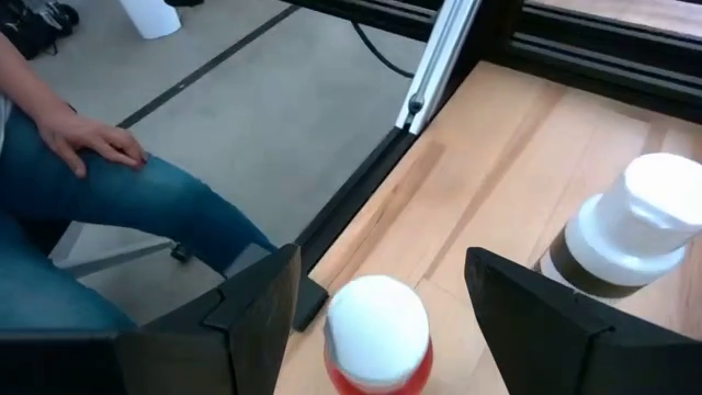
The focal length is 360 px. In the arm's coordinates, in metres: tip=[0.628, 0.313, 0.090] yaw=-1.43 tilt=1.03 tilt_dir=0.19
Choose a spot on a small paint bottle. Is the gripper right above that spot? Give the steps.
Small paint bottle: at (378, 352)
Spot straight below the gripper: (387, 348)
Error right in the image ≈ -0.003 m
Error up in the image ≈ -0.029 m
Image right, in the arm's axes = (cos(yaw), sin(yaw)) = (cos(-1.43), sin(-1.43)) = (0.140, -0.990)
Image up, in the arm's axes = (-sin(yaw), cos(yaw)) = (0.990, 0.140)
Move = error right × image right + error up × image up = -0.003 × (0.140, -0.990) + (-0.029) × (0.990, 0.140) = (-0.029, -0.001) m
Target = tip + move = (0.628, 0.313) + (-0.029, -0.001) = (0.599, 0.312) m
Distance to move = √((-0.029)² + (-0.001)²) = 0.029 m
Lined up (within 0.02 m)? 0.029 ≥ 0.02, so no
